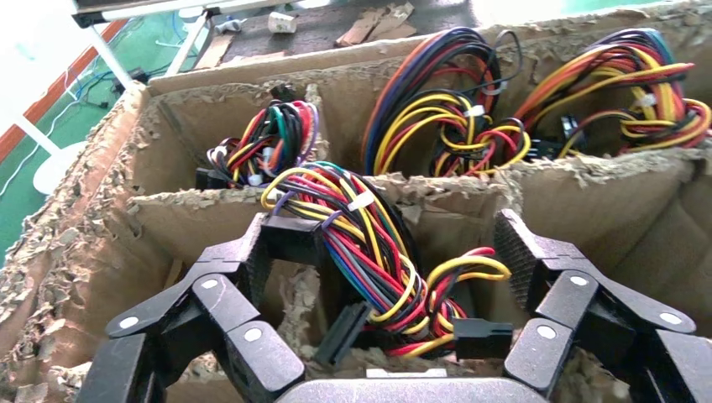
I need to know which of the point at <623, 113> and the point at <310, 37> is farther from the camera. Looks like the point at <310, 37>.
What's the range from the camera to the point at <325, 242>? The point at <325, 242> sits about 14.7 cm away.
Could you estimate how far the point at <575, 170> is from the camera? Estimated at 16.3 cm.
From where this photo was taken, how far away is the point at <22, 385>? Somewhere near 12.9 cm.
Looking at this photo, what's the depth of the point at <660, 28>? It's about 20.3 cm away.
Camera distance of the point at <156, 326>? It's roughly 9.0 cm from the lens.
If you stretched a string from the point at <575, 170> straight to the point at <623, 113>, how long would it be? I'd say 4.8 cm.
How far off is the point at <325, 242> from the point at <660, 28>? Roughly 22.2 cm in a straight line.
